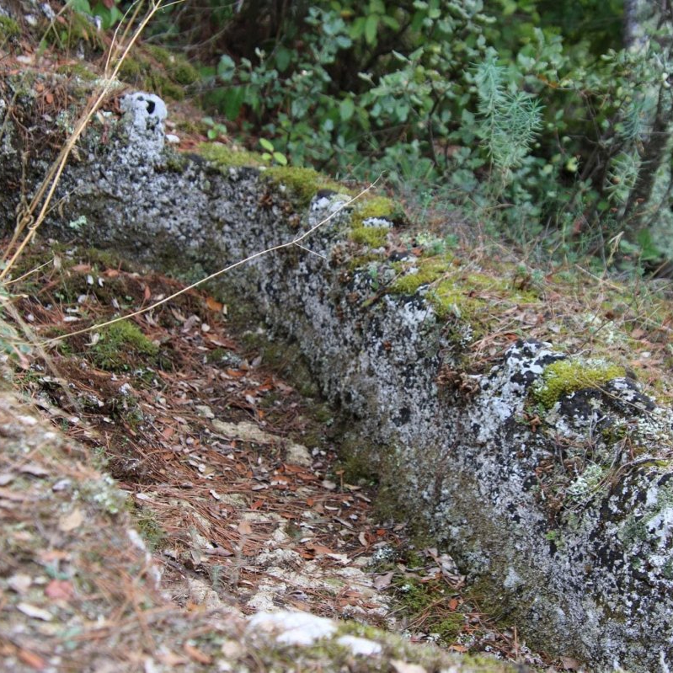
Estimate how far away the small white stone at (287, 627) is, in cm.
196.2
